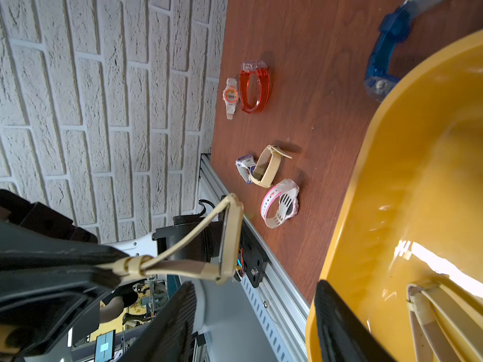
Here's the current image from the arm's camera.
Before approaching the watch at pixel (230,96), how far must I move horizontally and vertically to be lined up? Answer in a sentence.
Answer: For a straight-on approach to the watch at pixel (230,96), shift the end effector 2.1 in to the left and 1.8 in up.
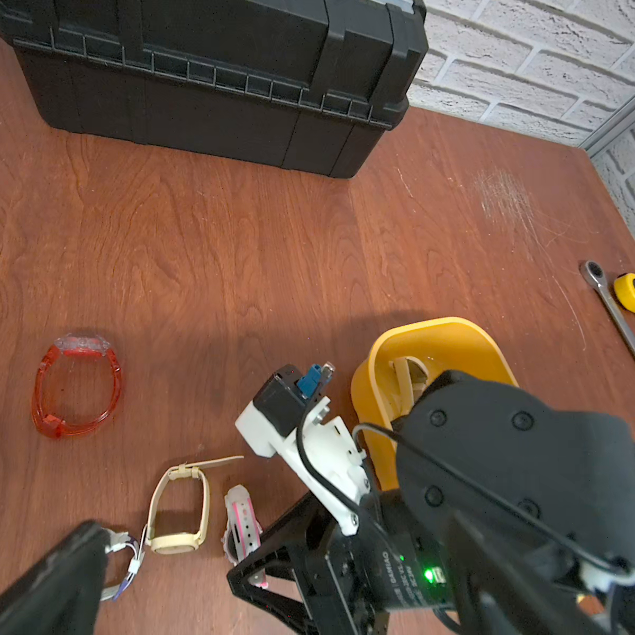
Before approaching the storage box at pixel (274,82), how far must I move horizontally and vertically to be lined up? Answer in a sentence.
Answer: For a straight-on approach to the storage box at pixel (274,82), shift the end effector 0.2 in to the left and 5.1 in up.
